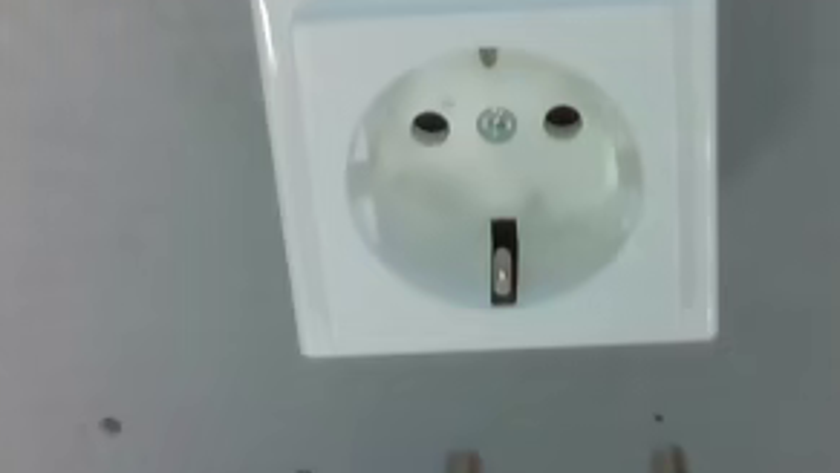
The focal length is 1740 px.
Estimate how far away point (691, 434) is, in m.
0.316
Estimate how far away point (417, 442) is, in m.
0.318
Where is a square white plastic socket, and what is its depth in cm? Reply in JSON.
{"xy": [489, 12], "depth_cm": 22.3}
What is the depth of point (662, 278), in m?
0.243
